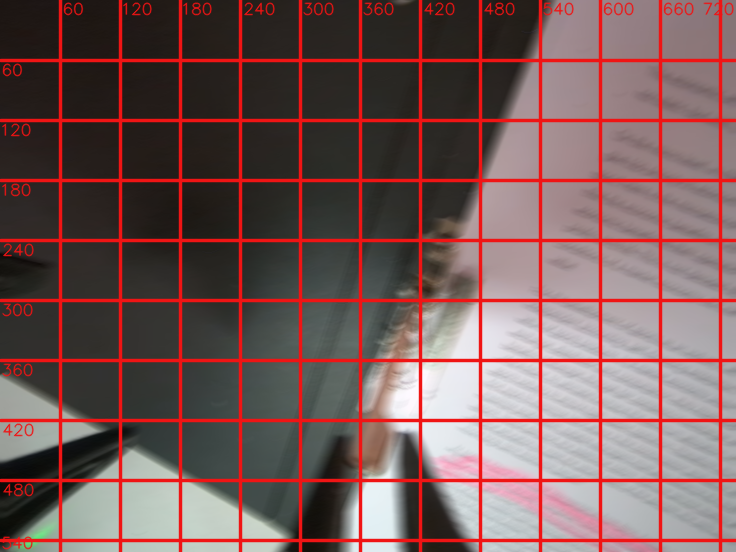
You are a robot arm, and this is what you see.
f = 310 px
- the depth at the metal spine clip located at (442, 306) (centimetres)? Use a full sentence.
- Relative to the camera, the metal spine clip located at (442, 306) sits at a depth of 13.5 cm.
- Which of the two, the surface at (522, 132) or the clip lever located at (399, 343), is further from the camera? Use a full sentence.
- Comparing how far the surface at (522, 132) and the clip lever located at (399, 343) are from the camera, the farther is the clip lever located at (399, 343).
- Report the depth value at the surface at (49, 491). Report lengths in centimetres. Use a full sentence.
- The surface at (49, 491) lies at roughly 11.5 cm from the camera.
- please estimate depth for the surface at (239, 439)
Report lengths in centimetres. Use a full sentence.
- The surface at (239, 439) sits 18.5 cm from the camera.
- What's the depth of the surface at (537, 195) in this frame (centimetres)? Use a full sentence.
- The surface at (537, 195) appears at a camera distance of 11.7 cm.
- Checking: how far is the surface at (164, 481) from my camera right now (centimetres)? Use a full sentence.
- The camera sees the surface at (164, 481) at a depth of 21.2 cm.
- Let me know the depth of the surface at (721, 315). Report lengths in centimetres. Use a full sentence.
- The range from the camera to the surface at (721, 315) is 11.3 cm.
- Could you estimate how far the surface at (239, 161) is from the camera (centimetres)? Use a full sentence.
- The surface at (239, 161) lies at roughly 14.1 cm from the camera.
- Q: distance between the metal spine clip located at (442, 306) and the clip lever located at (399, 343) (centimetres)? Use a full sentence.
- A string stretched from the metal spine clip located at (442, 306) to the clip lever located at (399, 343) would measure 2.4 cm.
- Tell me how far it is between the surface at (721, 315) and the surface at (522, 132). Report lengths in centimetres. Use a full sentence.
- Measured point to point, the surface at (721, 315) and the surface at (522, 132) are 9.8 cm apart.
